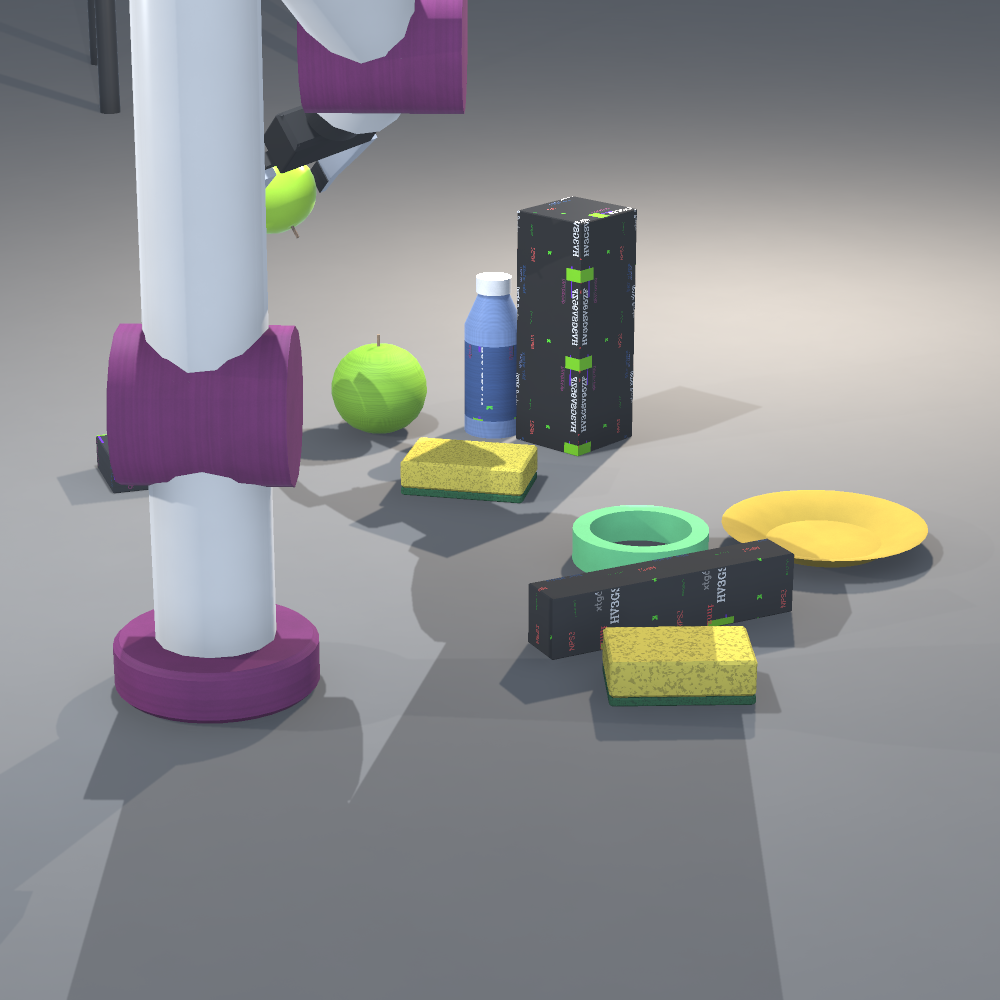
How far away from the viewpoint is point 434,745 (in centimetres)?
158.1

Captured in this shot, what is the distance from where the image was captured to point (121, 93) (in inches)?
142.06

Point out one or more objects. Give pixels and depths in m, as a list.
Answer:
- bottle (491, 359): 2.128 m
- box (575, 324): 2.072 m

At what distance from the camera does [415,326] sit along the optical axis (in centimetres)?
247.7

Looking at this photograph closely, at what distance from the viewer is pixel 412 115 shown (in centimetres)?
346.5

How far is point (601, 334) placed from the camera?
209.3 centimetres

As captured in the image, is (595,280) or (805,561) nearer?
(805,561)

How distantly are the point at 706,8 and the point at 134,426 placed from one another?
9.737ft

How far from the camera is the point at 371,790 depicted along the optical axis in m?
1.522

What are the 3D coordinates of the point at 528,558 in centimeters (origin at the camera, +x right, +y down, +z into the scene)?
(2.1, 4.4, 188.6)

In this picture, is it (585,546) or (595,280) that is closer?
(585,546)

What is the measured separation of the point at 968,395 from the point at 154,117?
989mm

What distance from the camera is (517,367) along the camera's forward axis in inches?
83.76

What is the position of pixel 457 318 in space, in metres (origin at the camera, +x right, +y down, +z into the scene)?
(-0.042, -0.179, 2.505)

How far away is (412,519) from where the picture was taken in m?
1.964

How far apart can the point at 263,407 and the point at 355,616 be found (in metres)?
0.268

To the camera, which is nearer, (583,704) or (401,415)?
(583,704)

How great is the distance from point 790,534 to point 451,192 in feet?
3.943
